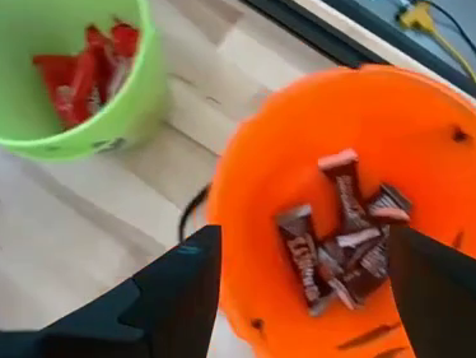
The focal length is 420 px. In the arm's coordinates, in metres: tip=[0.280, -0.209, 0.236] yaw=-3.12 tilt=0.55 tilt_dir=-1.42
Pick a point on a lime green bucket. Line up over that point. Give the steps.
Lime green bucket: at (40, 52)
Going straight down, the gripper lands at: (311, 252)
Gap right in the image ≈ -0.227 m
Gap up in the image ≈ 0.165 m
Image right, in the arm's axes = (cos(yaw), sin(yaw)) = (cos(-3.12), sin(-3.12)) = (-1.000, -0.022)
Image up, in the arm's axes = (-sin(yaw), cos(yaw)) = (0.022, -1.000)
Move = gap right × image right + gap up × image up = -0.227 × (-1.000, -0.022) + 0.165 × (0.022, -1.000) = (0.231, -0.160) m
New position = tip + move = (0.280, -0.209) + (0.231, -0.160) = (0.511, -0.369) m
Distance to move = √(0.231² + (-0.160)²) = 0.281 m
Already lined up (within 0.02 m)? 0.281 ≥ 0.02, so no
